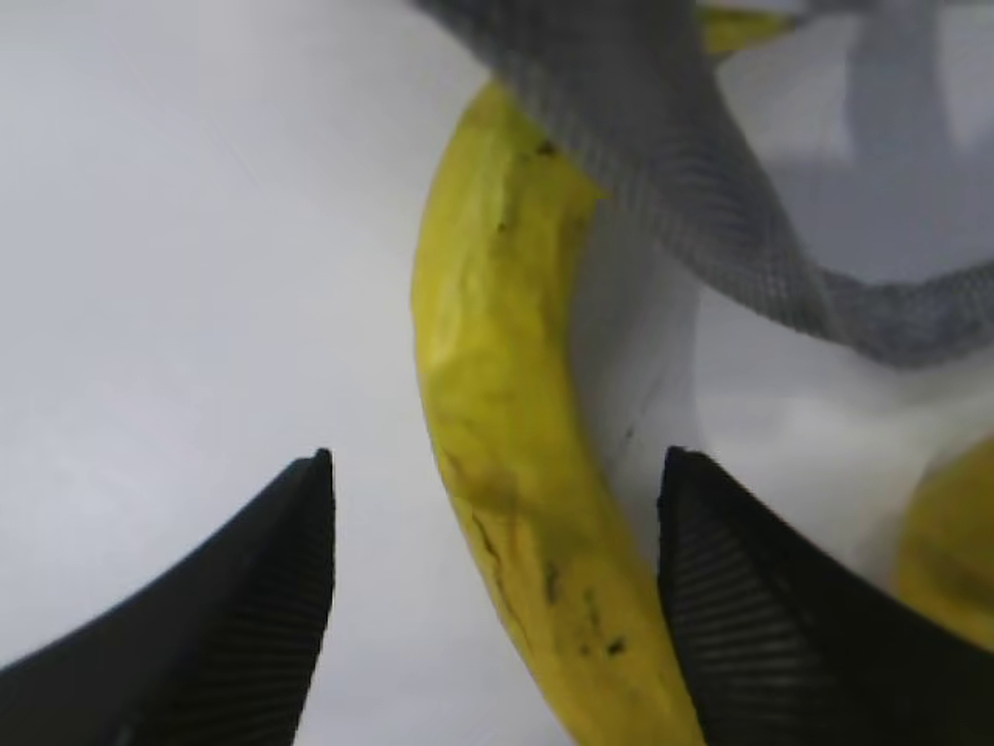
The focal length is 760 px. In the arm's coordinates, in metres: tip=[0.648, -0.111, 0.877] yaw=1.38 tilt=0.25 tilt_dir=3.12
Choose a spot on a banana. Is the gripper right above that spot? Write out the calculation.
Banana: at (513, 498)
Going straight down, the gripper lands at: (496, 459)
Error right in the image: about 0.003 m
Error up in the image: about -0.007 m
Image right, in the arm's axes = (cos(yaw), sin(yaw)) = (cos(1.38), sin(1.38)) = (0.190, 0.982)
Image up, in the arm's axes = (-sin(yaw), cos(yaw)) = (-0.982, 0.190)
Move = error right * image right + error up * image up = 0.003 * (0.190, 0.982) + (-0.007) * (-0.982, 0.190) = (0.007, 0.002) m
Target = tip + move = (0.648, -0.111) + (0.007, 0.002) = (0.655, -0.109) m
Length of the move = sqrt(0.007^2 + 0.002^2) = 0.007 m
Lined up (within 0.02 m)? 0.007 < 0.02, so yes
